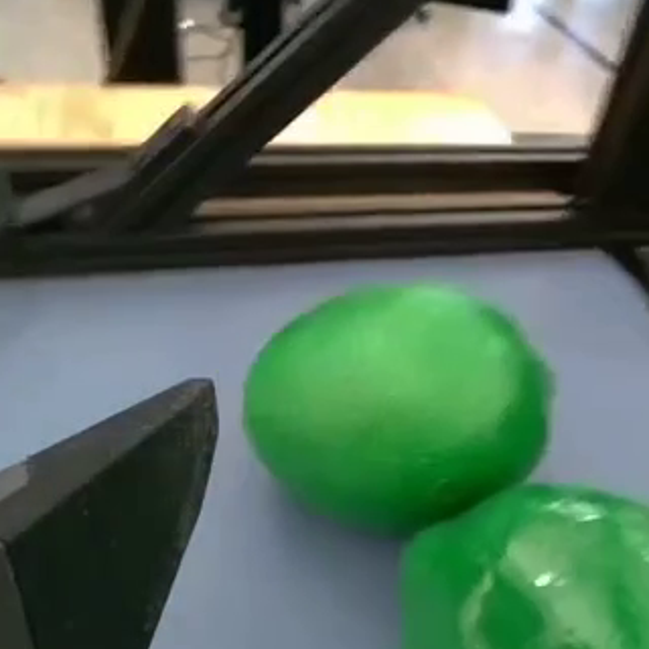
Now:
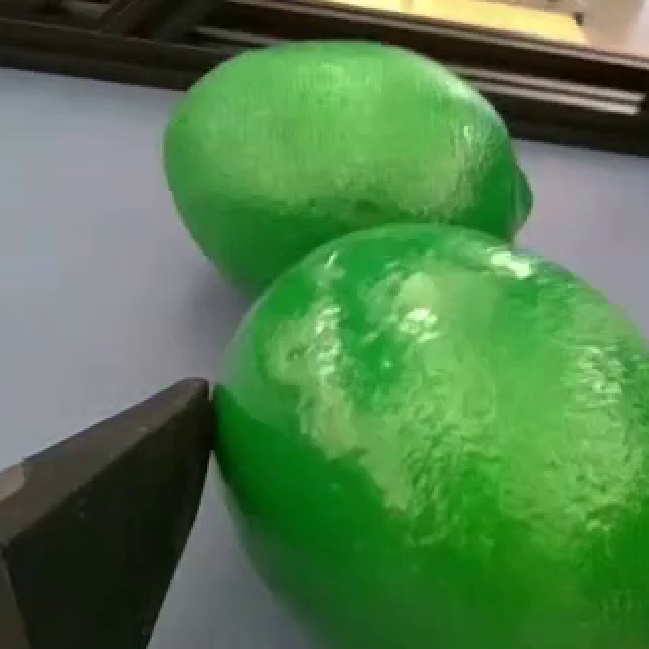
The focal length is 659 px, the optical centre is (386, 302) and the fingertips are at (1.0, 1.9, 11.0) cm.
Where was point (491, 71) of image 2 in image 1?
[439, 192]
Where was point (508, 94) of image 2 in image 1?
[463, 219]
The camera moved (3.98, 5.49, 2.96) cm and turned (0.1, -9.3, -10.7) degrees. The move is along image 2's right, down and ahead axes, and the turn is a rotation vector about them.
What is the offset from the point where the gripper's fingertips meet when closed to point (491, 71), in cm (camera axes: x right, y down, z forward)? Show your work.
Same point in image 1: (439, 192)
Lens distortion: small
Without the rotation = (439, 192) rotated by (-0.1, 9.3, 10.7) degrees = (569, 212)
Disparity in y = 212 - 71 = 141 px
Pixels from centre = 212 - 302 = -90 px
Depth = (focal length * move down - pixels from centre * move ahead) / disparity = (659 * 5.49 - (-90) * 2.96) / 141 = (3617.91 - (-266.4)) / 141 = 3884.31 / 141 = 27.5 cm
Right of the camera = (x - centre x) * depth / focal length = (491 - 386) * 27.5 / 659 = 4.4 cm
Down from the camera = (y - centre y) * depth / focal length = (71 - 302) * 27.5 / 659 = -9.6 cm
From the fingertips = (right, down, depth) - fingertips = (4.4, -9.6, 27.5) - (1.0, 1.9, 11.0) = (3.4, -11.5, 16.5) cm
Between the fingers? no
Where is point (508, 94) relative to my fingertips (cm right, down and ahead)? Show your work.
Same point in image 1: (463, 219)
Lens distortion: small
Without the rotation = (463, 219) rotated by (-0.1, 9.3, 10.7) degrees = (589, 244)
Disparity in y = 244 - 94 = 150 px
Pixels from centre = 244 - 302 = -58 px
Depth = (focal length * move down - pixels from centre * move ahead) / disparity = (659 * 5.49 - (-58) * 2.96) / 150 = (3617.91 - (-171.68)) / 150 = 3789.59 / 150 = 25.3 cm
Right of the camera = (x - centre x) * depth / focal length = (508 - 386) * 25.3 / 659 = 4.7 cm
Down from the camera = (y - centre y) * depth / focal length = (94 - 302) * 25.3 / 659 = -8.0 cm
From the fingertips = (right, down, depth) - fingertips = (4.7, -8.0, 25.3) - (1.0, 1.9, 11.0) = (3.7, -9.9, 14.3) cm
Between the fingers? no
